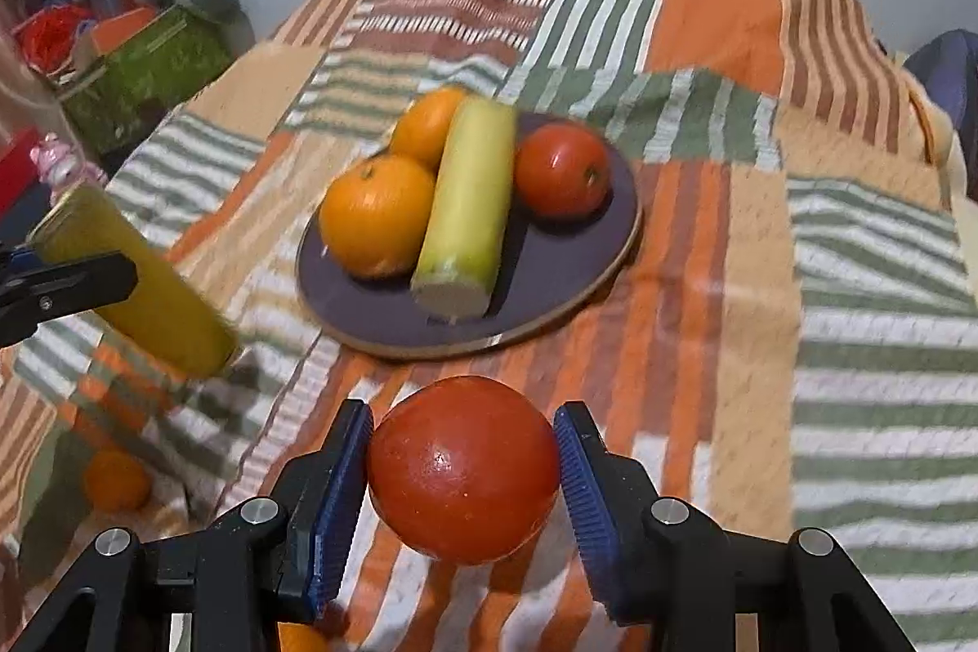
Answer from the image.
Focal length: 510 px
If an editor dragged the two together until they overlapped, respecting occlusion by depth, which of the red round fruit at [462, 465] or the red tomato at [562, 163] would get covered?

the red tomato

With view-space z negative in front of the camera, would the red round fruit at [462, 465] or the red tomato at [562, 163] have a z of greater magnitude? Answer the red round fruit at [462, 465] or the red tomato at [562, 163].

the red tomato

